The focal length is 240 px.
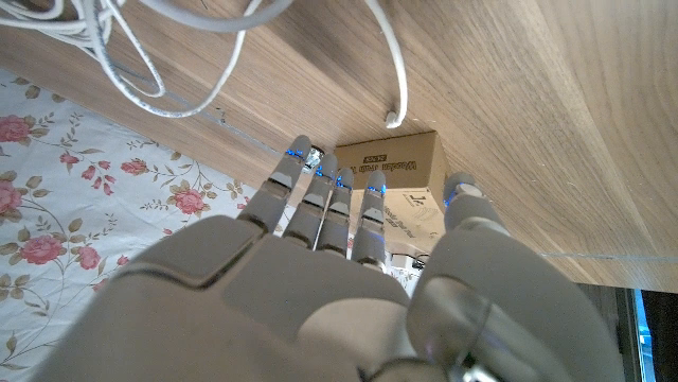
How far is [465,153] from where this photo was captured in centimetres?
27.4

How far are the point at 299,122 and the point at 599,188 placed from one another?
358 mm

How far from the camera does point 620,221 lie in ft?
1.019

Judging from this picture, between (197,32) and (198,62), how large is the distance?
4.2 centimetres

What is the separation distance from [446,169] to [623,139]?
0.472ft

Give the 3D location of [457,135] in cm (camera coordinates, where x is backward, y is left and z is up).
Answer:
(-25.1, -12.2, 6.3)

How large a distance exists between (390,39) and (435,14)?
3.2cm

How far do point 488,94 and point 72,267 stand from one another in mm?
723

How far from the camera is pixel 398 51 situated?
177 millimetres

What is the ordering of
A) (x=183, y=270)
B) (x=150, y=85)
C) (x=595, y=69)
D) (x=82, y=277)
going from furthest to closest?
(x=82, y=277)
(x=150, y=85)
(x=595, y=69)
(x=183, y=270)

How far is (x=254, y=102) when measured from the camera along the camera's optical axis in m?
0.299

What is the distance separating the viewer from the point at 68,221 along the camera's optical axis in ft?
1.507

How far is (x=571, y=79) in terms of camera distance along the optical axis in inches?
6.74

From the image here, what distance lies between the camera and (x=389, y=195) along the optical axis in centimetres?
27.2

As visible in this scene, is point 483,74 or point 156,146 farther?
point 156,146

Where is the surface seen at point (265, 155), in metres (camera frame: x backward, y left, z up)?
(-0.431, 0.142, 0.074)

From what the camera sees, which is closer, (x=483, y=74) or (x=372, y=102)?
(x=483, y=74)

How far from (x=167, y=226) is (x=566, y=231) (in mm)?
773

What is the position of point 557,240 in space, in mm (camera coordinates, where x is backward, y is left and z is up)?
(-407, -371, -65)

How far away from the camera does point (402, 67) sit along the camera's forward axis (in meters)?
0.186

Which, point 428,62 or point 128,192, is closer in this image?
point 428,62

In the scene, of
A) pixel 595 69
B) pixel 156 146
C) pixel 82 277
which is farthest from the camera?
pixel 156 146

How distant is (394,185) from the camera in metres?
0.256
